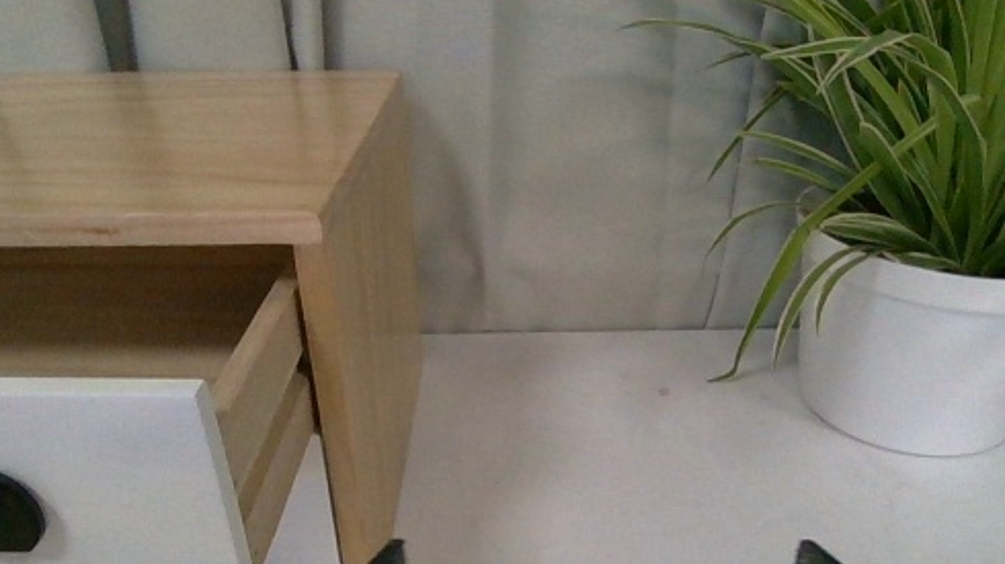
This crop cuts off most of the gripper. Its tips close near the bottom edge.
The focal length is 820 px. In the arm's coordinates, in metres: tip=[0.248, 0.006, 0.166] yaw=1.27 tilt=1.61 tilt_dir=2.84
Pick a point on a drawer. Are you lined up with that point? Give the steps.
Drawer: pixel (44, 491)
Where the gripper would land if it went straight down: below the picture
Gap right in the picture ≈ -0.137 m
Gap up in the picture ≈ 0.102 m
Picture right, in the arm's axes = (cos(yaw), sin(yaw)) = (cos(1.27), sin(1.27)) = (0.296, 0.955)
Picture up, in the arm's axes = (-sin(yaw), cos(yaw)) = (-0.955, 0.296)
Move = gap right * picture right + gap up * picture up = -0.137 * (0.296, 0.955) + 0.102 * (-0.955, 0.296) = (-0.138, -0.101) m
Goal = tip + move = (0.248, 0.006) + (-0.138, -0.101) = (0.110, -0.095) m
Distance to move = sqrt((-0.138)^2 + (-0.101)^2) = 0.171 m
Lined up (within 0.02 m)? 0.171 >= 0.02, so no
